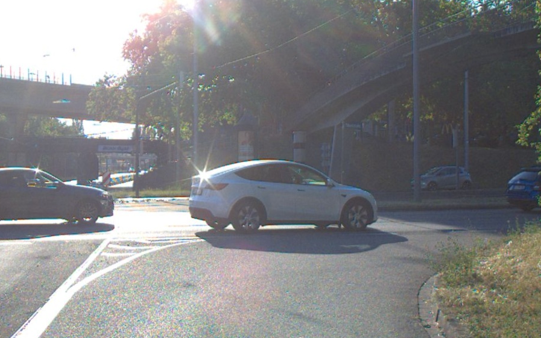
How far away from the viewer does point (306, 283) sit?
42.9 ft

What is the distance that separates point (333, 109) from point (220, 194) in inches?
1980

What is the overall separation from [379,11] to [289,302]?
6415 cm

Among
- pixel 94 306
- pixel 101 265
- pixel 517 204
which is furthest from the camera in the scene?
pixel 517 204

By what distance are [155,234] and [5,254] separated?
5.23 metres

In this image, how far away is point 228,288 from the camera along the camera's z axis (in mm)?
12355

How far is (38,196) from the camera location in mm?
24335

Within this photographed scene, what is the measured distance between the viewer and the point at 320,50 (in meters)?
78.1

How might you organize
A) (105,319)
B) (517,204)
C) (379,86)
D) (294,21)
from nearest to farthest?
(105,319) → (517,204) → (379,86) → (294,21)

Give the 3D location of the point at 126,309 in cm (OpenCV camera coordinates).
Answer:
(-153, 143, 1030)

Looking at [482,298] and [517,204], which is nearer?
[482,298]

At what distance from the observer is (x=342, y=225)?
23.4 metres

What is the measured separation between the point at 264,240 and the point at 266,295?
825cm

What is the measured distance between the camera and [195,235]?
70.0 ft

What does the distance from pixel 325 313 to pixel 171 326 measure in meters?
1.98

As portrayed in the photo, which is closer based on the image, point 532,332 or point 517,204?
point 532,332

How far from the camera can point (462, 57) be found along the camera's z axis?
153ft

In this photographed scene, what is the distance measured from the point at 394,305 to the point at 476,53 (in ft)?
116

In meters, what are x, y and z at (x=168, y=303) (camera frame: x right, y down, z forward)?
(-1.15, 1.46, 10.96)

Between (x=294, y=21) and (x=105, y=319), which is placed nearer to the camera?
(x=105, y=319)

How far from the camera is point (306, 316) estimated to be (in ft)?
33.6

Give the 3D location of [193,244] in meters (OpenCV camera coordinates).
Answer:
(-1.50, 1.42, 18.99)

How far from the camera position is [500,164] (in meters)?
77.3
